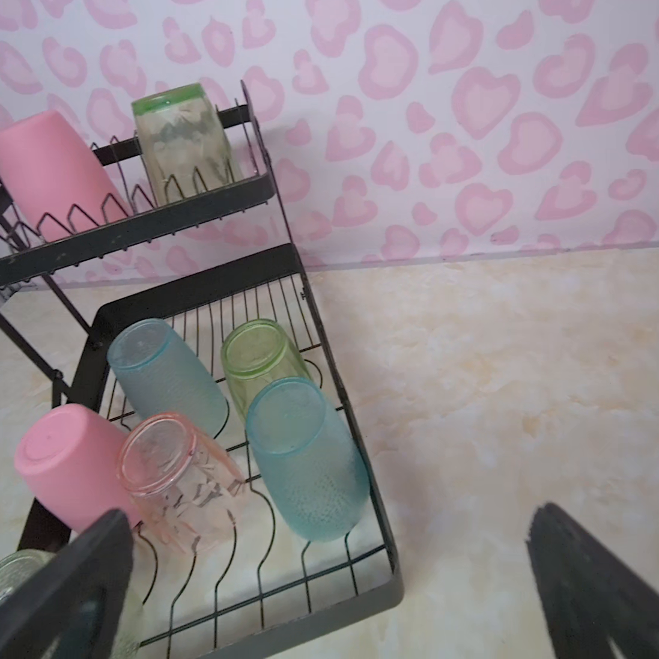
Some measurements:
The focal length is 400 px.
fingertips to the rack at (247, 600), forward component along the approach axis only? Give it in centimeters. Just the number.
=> 11.4
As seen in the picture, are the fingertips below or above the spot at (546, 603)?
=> Above.
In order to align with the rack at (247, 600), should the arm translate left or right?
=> left
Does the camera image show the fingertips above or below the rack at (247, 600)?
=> Above.
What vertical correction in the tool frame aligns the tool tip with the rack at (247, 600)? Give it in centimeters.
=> 23.6 down
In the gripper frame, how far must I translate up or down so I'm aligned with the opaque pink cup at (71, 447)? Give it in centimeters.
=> 14.2 down
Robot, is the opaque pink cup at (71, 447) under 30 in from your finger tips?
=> Yes.
